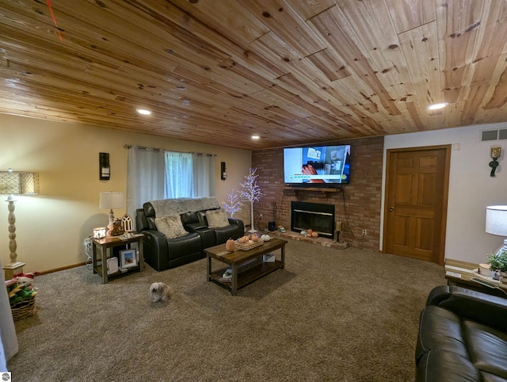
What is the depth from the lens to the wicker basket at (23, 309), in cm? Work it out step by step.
Edges: (11, 313), (36, 305)
Real span across the line of sight ≈ 25.4 cm
Span in pixels = √((36 − 11)² + (313 − 305)²) = 26 px
Focal length ≈ 220 px
Distance = focal length × real span ÷ span in pixels = 220 × 25.4 ÷ 26 = 214.9 cm
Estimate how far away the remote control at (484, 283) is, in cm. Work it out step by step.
Edges: (469, 279), (499, 287)
Real span across the line of sight ≈ 27.5 cm
Span in pixels = √((499 − 469)² + (287 − 279)²) = 31 px
Distance = focal length × real span ÷ span in pixels = 220 × 27.5 ÷ 31 = 195.2 cm
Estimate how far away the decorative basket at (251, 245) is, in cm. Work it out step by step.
Edges: (235, 246), (263, 244)
Real span across the line of sight ≈ 39.0 cm
Span in pixels = √((263 − 235)² + (246 − 244)²) = 28 px
Distance = focal length × real span ÷ span in pixels = 220 × 39.0 ÷ 28 = 306.4 cm
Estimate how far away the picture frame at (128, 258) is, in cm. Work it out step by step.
Edges: (128, 249), (128, 268)
Real span across the line of sight ≈ 27.7 cm
Span in pixels = 268 − 249 = 19 px
Distance = focal length × real span ÷ span in pixels = 220 × 27.7 ÷ 19 = 320.7 cm
